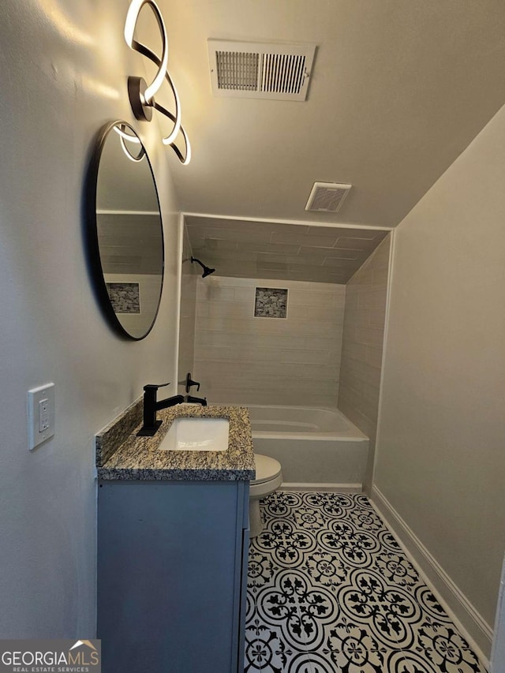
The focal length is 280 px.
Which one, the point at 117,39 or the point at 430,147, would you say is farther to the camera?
the point at 430,147

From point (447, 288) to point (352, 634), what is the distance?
171 cm

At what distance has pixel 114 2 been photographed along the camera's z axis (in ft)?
2.90

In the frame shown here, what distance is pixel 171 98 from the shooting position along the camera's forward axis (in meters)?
1.33

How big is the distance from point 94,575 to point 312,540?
53.3 inches

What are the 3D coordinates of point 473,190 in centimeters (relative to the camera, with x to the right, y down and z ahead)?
(109, -72, 139)

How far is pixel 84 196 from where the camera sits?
75 centimetres

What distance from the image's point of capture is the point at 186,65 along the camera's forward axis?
117 centimetres

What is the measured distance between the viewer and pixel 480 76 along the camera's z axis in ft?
3.76

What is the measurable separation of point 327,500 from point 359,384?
1.01 metres

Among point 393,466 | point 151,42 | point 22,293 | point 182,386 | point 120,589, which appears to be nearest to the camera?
point 22,293

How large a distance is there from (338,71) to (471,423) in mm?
1648

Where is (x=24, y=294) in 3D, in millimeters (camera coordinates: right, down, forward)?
(-446, -82, 551)

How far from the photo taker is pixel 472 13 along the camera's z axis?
37.9 inches

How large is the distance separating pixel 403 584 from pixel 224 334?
2.36m

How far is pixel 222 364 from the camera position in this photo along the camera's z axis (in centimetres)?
312

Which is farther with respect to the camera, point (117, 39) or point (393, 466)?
point (393, 466)

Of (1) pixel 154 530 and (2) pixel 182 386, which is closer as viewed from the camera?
(1) pixel 154 530

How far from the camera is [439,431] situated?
1.53 m

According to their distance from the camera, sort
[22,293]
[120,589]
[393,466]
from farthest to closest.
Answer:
[393,466] > [120,589] > [22,293]

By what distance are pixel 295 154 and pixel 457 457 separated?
5.87ft

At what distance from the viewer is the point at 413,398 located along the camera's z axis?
1.78 metres

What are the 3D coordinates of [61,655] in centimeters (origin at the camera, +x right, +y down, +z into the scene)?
(-47, 78, 69)
